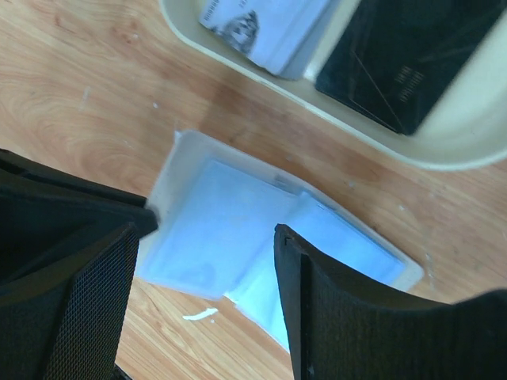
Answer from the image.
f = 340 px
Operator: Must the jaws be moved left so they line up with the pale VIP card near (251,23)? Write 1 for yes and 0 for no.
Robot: 0
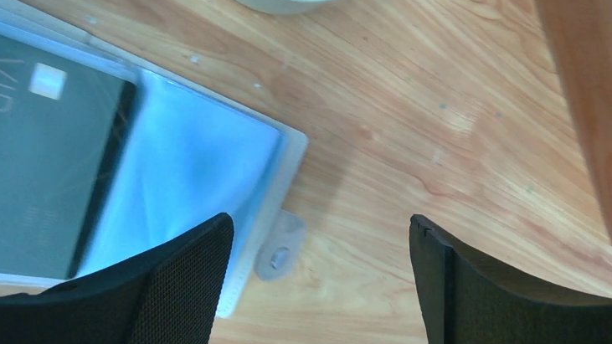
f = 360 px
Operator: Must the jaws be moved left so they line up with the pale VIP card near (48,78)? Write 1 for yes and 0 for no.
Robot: 1
